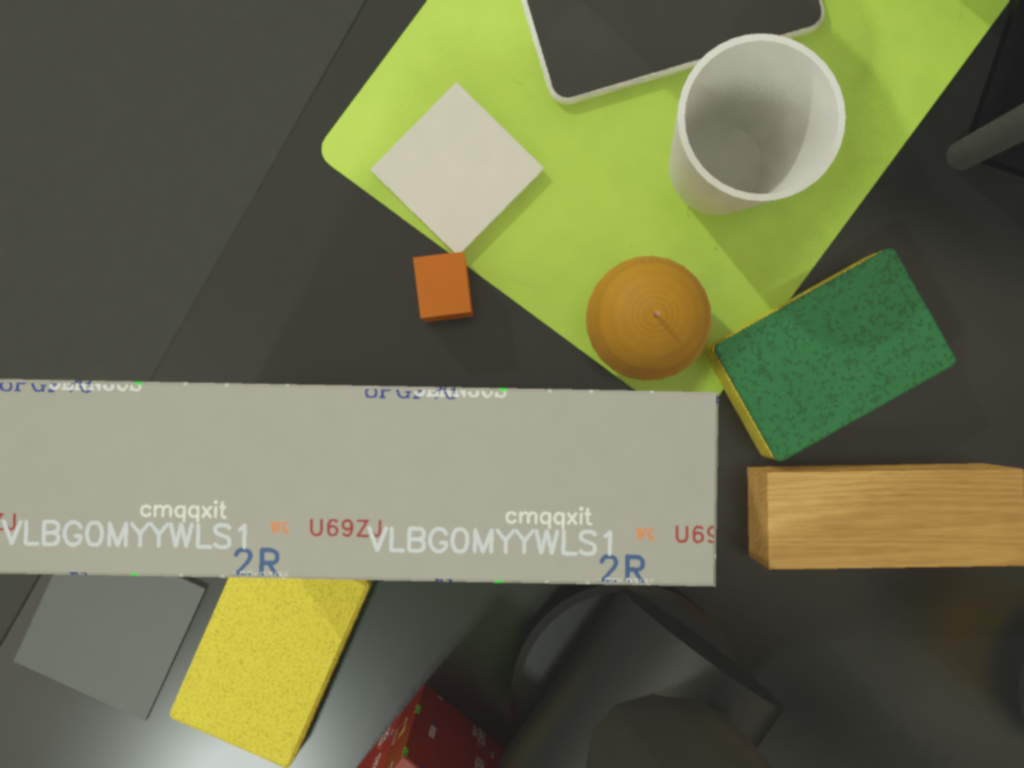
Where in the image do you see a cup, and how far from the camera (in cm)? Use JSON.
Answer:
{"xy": [754, 124], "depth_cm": 59.8}

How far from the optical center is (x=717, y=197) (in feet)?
1.750

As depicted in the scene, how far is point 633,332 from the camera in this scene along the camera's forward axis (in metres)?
0.558

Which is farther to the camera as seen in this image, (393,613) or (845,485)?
(393,613)

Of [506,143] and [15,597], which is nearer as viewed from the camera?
[506,143]

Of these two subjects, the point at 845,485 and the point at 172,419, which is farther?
the point at 845,485

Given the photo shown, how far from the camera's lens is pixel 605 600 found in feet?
1.904

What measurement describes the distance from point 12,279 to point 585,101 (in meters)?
1.186

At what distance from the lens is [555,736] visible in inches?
19.60

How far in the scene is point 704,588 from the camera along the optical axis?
2.019ft

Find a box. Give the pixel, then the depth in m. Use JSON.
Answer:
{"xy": [358, 482], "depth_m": 0.306}

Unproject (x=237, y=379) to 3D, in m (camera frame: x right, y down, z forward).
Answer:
(-0.149, -0.002, 0.617)

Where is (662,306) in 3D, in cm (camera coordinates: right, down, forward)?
(7.4, -3.8, 55.7)

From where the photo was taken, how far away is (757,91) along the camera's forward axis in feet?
1.847

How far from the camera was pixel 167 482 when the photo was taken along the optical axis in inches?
12.05

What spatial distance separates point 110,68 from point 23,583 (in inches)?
28.14

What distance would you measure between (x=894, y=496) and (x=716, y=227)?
0.169 m

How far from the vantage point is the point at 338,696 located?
615 mm

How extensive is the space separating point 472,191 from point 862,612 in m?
0.310
